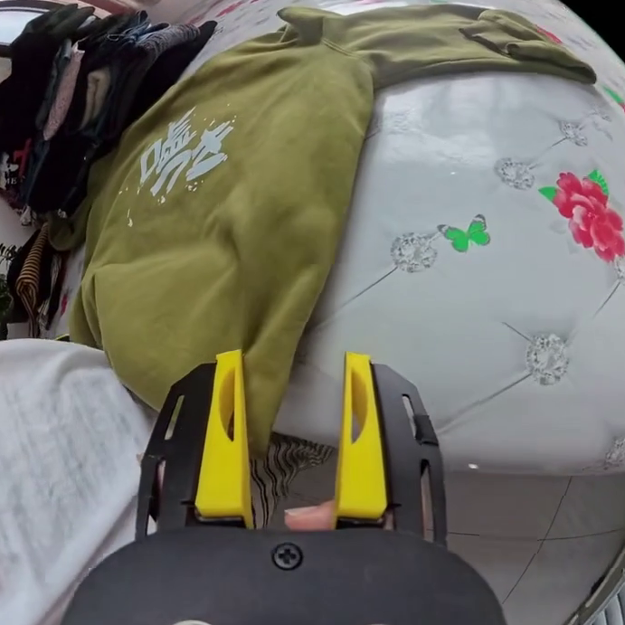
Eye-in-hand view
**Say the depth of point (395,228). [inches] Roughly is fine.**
8 in

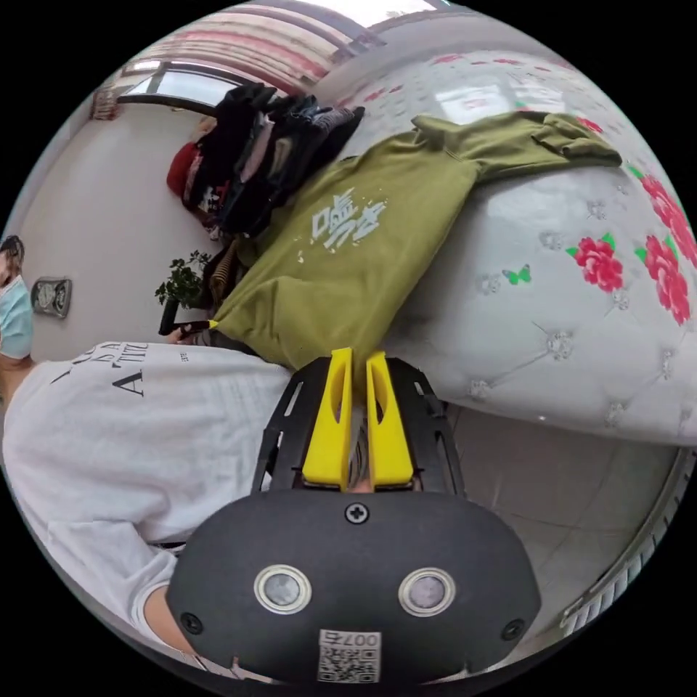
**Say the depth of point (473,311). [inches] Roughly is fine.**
10 in

